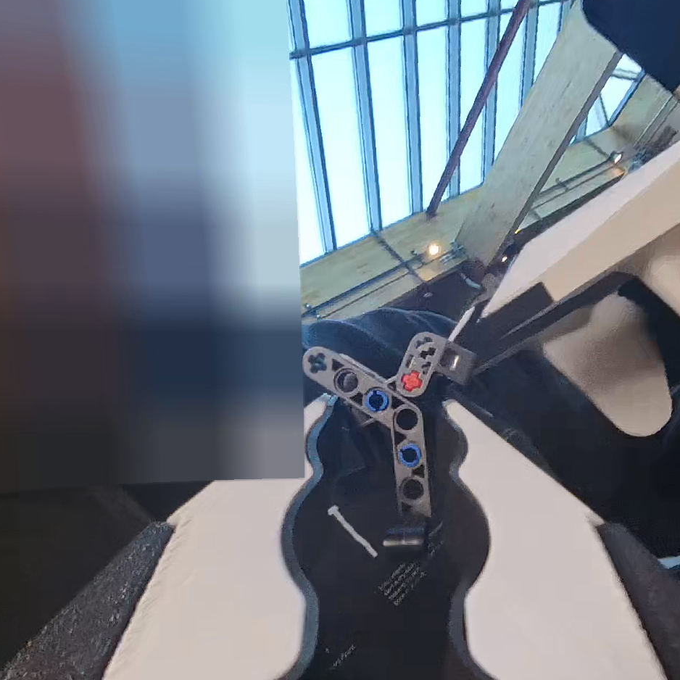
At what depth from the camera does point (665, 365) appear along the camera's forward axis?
17.6 centimetres

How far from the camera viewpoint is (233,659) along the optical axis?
0.066 meters

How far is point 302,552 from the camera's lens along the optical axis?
9.3 cm

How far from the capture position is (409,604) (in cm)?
24.5

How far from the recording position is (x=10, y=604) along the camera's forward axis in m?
0.238

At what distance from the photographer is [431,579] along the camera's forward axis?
0.255 meters

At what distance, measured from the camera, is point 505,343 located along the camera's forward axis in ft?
0.451

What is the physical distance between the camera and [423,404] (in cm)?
13.6
